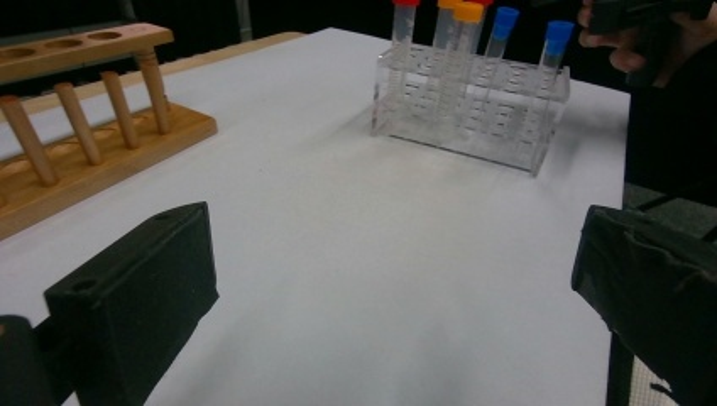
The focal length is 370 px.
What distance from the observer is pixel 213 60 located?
0.566 metres

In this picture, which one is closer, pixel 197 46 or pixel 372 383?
pixel 372 383

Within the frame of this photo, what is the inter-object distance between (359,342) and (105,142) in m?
0.255

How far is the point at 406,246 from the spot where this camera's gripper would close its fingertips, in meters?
0.127

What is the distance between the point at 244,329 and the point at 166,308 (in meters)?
0.126

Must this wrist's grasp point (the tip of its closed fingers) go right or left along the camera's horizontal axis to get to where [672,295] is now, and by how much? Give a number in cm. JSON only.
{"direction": "right", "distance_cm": 4.5}

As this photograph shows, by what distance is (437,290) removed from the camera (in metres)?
0.210

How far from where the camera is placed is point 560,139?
1.225ft

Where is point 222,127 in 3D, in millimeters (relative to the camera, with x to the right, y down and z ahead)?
(-130, -73, 351)

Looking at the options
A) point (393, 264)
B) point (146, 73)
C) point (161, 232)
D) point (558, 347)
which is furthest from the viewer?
point (146, 73)

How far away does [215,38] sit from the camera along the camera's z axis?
2381mm

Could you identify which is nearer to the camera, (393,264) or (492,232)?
(393,264)

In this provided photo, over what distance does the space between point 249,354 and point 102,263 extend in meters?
0.129

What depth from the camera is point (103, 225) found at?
0.236m

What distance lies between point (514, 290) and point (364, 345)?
9.6 centimetres

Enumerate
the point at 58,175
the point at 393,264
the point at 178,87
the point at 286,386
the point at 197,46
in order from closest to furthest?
the point at 286,386 < the point at 393,264 < the point at 58,175 < the point at 178,87 < the point at 197,46

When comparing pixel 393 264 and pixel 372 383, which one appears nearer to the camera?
pixel 372 383

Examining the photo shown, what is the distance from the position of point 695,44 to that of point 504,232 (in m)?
0.262

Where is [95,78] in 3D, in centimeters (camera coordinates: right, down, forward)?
(-132.7, -63.0, 183.7)

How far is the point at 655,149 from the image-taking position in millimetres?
1123

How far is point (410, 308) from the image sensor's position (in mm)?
199

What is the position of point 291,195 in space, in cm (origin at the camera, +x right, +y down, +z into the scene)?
(-5.0, -0.6, 27.4)

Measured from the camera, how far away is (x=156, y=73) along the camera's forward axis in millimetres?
279

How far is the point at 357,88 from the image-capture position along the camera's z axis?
454 millimetres

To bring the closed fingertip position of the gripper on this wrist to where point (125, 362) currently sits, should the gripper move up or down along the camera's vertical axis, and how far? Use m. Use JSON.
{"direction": "down", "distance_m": 0.018}

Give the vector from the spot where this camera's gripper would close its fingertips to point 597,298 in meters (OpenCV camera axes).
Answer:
(0.043, 0.014, -0.033)

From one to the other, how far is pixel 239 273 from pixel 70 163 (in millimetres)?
164
